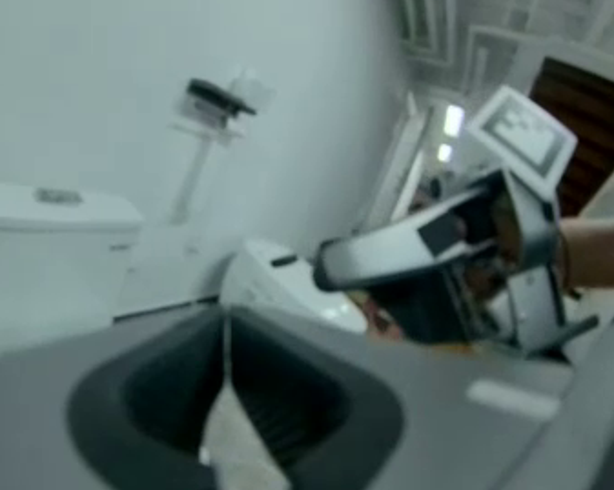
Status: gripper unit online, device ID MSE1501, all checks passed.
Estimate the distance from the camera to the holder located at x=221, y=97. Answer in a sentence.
The holder located at x=221, y=97 sits about 2.6 ft away.

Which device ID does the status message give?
MSE1501

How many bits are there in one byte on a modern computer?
Eight bits

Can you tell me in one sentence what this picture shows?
It is a blurry, tilted view of a room with pale walls, white equipment and a grey and black device with a small screen, seen past part of a gripper.

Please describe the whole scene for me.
The camera looks out over a grey surface with a dark, rounded recess at the bottom, towards a pale wall with a dark object mounted on it. On the right is a grey and black device with a small screen on top, and a person's arm is partly visible behind it. White equipment stands near the wall, and bright lights show in the background.

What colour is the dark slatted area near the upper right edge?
Dark brown

